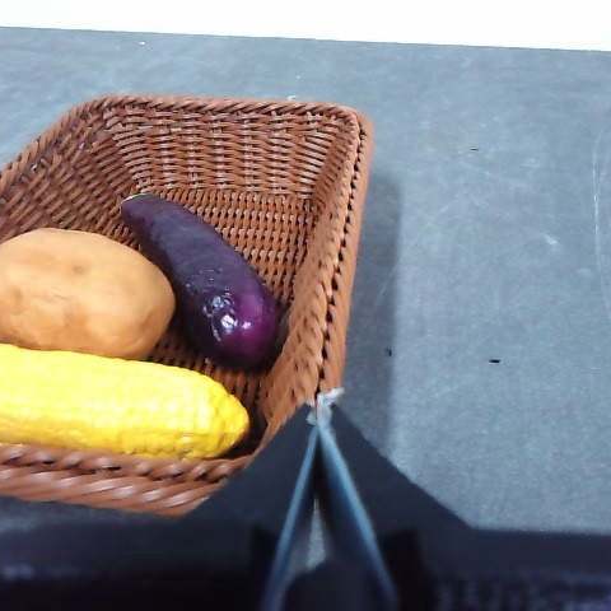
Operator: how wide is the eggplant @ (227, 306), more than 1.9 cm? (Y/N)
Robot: Y.
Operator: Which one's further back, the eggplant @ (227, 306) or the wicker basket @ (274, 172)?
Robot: That's the wicker basket.
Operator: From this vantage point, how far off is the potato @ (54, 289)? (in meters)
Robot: It's roughly 0.224 m from the lens.
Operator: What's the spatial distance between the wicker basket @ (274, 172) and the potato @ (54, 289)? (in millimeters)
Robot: roughly 193 mm
